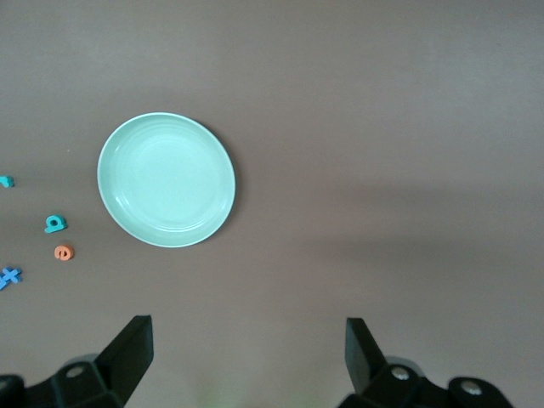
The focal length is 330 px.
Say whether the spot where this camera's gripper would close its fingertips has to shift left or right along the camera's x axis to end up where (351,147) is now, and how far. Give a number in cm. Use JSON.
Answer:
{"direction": "right", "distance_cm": 12.4}

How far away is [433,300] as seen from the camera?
54.5 cm

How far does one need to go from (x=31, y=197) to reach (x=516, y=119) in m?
0.73

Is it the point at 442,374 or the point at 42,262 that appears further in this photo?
the point at 442,374

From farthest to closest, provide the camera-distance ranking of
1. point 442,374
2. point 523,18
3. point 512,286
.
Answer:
point 442,374 > point 512,286 > point 523,18

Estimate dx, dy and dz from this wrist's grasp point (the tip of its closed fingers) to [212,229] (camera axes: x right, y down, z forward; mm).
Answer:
(-82, -23, 329)

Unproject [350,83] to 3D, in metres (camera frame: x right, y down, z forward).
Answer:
(0.106, -0.169, 0.456)

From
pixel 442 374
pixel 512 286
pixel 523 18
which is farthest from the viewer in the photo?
pixel 442 374

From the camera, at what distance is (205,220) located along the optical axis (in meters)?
0.50

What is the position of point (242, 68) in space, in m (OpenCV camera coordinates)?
(-0.044, -0.189, 0.453)

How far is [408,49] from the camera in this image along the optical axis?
0.44 m

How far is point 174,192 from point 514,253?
544mm

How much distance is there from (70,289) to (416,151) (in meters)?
0.60

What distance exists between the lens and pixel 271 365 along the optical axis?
588mm

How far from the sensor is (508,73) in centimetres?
45.0

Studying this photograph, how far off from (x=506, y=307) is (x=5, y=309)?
856mm

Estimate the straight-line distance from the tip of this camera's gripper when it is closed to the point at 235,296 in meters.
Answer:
0.40

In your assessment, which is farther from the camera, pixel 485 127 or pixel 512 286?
pixel 512 286

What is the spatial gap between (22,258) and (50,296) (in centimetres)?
7.7

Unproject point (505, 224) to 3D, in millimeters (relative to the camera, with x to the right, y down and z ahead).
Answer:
(360, 30, 508)

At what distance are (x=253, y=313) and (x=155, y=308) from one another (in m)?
0.17

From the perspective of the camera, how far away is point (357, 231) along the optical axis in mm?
515

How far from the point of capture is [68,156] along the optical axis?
491mm

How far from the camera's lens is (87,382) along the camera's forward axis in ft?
0.33

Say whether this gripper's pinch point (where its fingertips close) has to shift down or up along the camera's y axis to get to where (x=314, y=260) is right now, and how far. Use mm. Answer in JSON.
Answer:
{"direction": "down", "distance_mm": 29}

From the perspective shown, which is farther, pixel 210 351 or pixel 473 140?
pixel 210 351

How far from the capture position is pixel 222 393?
1.994 ft
